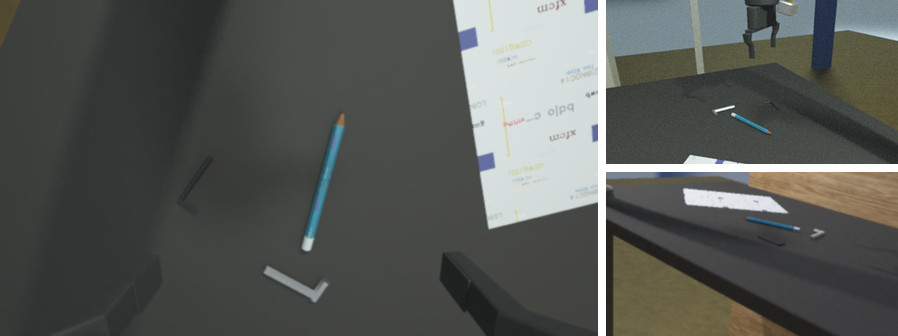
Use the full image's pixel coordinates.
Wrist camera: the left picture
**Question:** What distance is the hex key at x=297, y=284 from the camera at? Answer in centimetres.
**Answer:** 31.6

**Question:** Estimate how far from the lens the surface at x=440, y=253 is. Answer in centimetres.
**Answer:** 31.0

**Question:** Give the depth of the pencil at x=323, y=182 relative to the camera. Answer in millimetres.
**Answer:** 285

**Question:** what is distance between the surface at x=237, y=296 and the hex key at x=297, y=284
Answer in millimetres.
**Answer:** 71

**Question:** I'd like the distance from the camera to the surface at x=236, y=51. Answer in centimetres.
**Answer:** 26.6

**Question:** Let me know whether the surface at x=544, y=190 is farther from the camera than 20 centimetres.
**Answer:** yes

